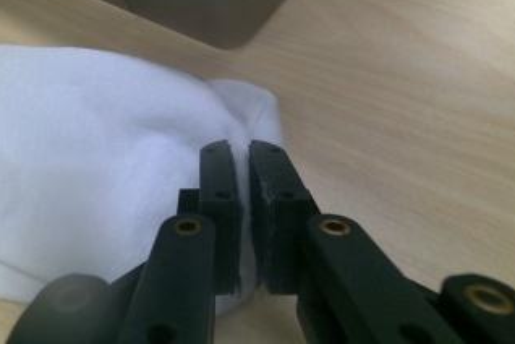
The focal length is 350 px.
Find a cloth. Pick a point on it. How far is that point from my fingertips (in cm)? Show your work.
Where the fingertips would meet: at (236, 169), depth ~ 11.2 cm
Cloth: at (33, 143), depth ~ 11.6 cm
Forward = object depth - fingertip depth = 11.6 - 11.2 = 0.4 cm
Right of the fingertips ~ -6.7 cm
Down from the fingertips ~ -0.8 cm
Straight-line distance = sqrt(forward**2 + right**2 + down**2) = sqrt(0.4**2 + (-6.7)**2 + (-0.8)**2) = 6.8 cm
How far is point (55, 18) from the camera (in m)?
0.17
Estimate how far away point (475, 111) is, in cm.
12.3
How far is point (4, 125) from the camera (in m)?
0.12
